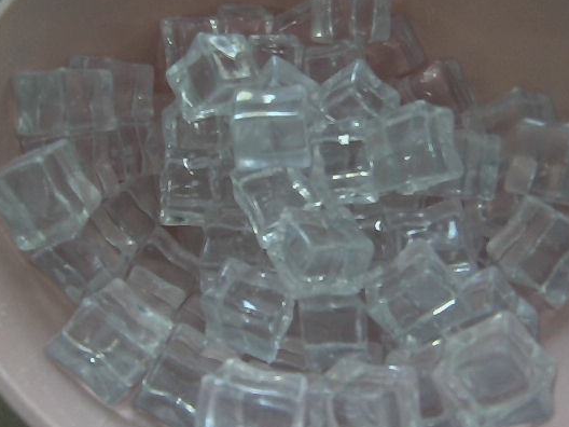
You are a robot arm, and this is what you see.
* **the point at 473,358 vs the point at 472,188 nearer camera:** The point at 473,358.
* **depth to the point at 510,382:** 14.2 cm.
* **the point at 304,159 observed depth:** 18.0 cm.
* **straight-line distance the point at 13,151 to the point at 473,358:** 16.4 cm.
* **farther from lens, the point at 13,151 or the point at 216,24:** The point at 216,24.
